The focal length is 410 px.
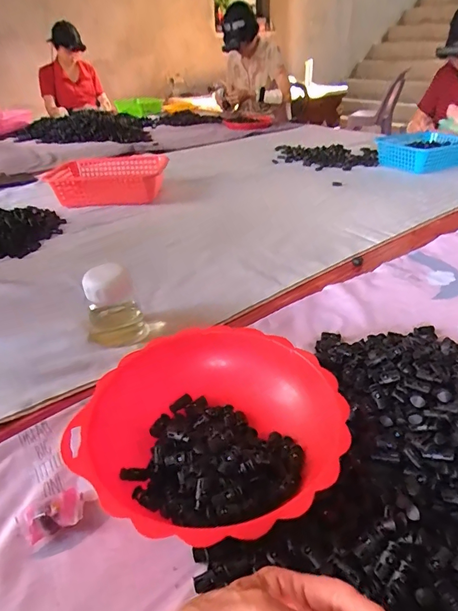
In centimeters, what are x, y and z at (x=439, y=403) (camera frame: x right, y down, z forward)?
(20.7, 9.6, 40.3)

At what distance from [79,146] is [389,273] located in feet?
4.720

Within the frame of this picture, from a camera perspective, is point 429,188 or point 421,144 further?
point 421,144

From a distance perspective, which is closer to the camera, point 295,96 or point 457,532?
point 457,532

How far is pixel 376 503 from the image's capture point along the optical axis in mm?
347

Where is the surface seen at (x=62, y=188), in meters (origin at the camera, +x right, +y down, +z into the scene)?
(-0.417, -0.293, 1.025)

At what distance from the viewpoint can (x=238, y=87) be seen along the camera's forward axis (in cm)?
213.6

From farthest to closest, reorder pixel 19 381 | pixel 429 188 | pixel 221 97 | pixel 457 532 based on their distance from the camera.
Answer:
pixel 221 97, pixel 429 188, pixel 19 381, pixel 457 532

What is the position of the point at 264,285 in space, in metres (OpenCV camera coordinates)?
(0.061, -0.035, 0.706)

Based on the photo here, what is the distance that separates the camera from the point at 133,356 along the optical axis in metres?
0.460

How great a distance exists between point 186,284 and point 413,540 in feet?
1.656

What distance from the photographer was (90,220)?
0.951 m

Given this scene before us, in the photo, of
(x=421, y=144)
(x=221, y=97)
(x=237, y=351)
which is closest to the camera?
(x=237, y=351)

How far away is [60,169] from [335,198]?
0.740 m

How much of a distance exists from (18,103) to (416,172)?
1999 millimetres

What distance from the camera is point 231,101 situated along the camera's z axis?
2.270 metres

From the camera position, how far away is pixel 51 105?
6.663 feet

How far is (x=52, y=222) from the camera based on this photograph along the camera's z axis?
95.1 cm

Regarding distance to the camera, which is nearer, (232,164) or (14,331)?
(14,331)

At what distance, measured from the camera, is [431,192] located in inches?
44.74

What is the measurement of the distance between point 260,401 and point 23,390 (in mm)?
304

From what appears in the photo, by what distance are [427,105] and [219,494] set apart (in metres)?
1.759

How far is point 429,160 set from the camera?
1.253 meters
